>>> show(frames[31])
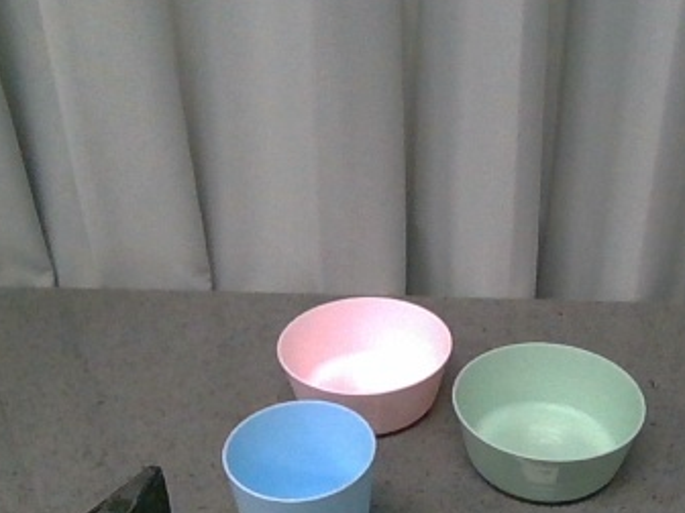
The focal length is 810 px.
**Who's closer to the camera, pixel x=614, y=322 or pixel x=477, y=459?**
pixel x=477, y=459

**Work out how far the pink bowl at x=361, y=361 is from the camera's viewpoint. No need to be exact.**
~60 centimeters

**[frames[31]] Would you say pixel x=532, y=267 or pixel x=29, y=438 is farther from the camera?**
pixel x=532, y=267

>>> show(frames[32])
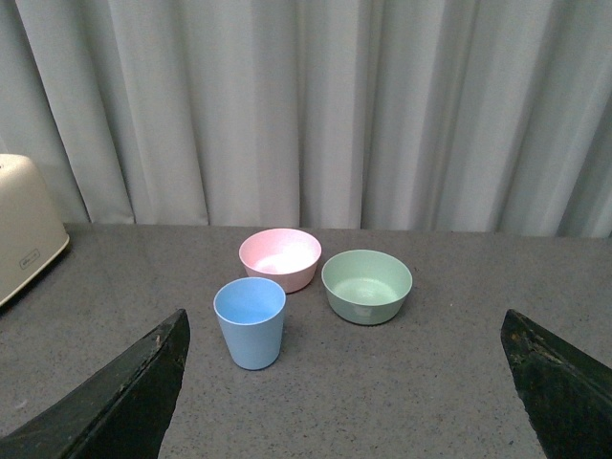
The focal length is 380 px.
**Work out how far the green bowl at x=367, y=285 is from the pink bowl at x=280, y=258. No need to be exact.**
~15 centimeters

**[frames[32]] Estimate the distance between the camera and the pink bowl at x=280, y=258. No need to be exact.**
~61 centimeters

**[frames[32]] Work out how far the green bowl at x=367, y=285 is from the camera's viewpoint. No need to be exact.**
~55 centimeters

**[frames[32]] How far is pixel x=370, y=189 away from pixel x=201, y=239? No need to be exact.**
~32 centimeters

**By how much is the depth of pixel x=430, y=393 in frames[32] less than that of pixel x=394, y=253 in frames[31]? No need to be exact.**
30 centimeters

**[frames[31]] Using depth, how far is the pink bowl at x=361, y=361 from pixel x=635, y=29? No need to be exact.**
~32 centimeters

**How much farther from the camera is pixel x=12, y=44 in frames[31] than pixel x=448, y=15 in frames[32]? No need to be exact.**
12 centimeters

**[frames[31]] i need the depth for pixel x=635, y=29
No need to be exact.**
~60 centimeters

